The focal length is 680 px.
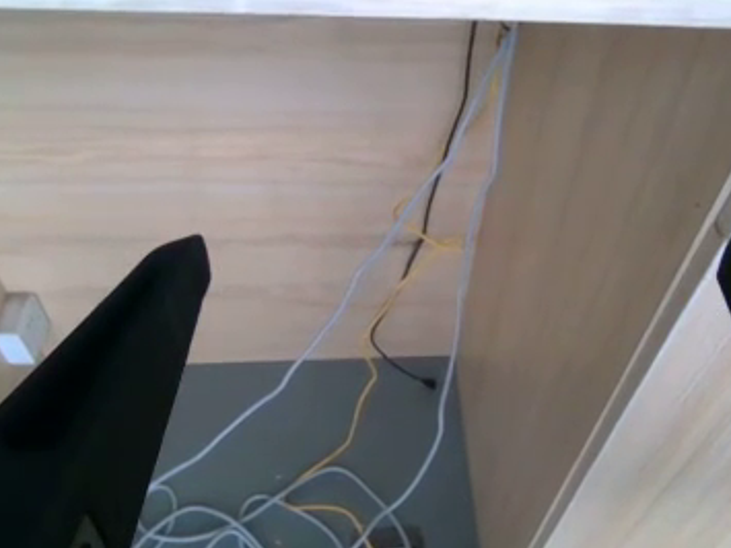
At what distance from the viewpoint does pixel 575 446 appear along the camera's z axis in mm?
627

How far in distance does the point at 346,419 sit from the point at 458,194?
473mm

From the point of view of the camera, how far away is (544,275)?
741mm

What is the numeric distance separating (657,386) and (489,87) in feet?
1.637

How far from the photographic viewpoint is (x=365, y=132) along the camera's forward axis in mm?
951

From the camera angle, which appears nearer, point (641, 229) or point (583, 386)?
point (641, 229)

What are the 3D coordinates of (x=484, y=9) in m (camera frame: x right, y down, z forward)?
(0.045, -0.097, 0.254)

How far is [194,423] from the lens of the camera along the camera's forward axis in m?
1.266

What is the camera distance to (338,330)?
4.147 ft

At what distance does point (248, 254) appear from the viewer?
1120 mm

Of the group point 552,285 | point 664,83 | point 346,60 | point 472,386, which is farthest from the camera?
point 472,386

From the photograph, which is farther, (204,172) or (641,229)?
(204,172)

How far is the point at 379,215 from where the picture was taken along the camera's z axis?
3.490 ft

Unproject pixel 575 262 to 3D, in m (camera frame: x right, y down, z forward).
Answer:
(0.199, -0.010, 0.636)

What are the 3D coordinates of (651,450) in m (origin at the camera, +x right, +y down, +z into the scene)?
(0.244, 0.150, 0.569)

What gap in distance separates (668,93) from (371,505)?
0.884 m

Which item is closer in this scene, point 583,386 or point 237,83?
point 583,386

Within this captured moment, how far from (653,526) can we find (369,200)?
0.581 metres

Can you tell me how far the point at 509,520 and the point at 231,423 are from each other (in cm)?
56.2

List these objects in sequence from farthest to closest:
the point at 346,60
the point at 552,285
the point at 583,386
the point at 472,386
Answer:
the point at 472,386
the point at 346,60
the point at 552,285
the point at 583,386

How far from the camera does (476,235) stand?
3.532 feet

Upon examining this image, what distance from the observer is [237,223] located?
1073 millimetres

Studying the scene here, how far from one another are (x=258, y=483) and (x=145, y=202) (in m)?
0.499
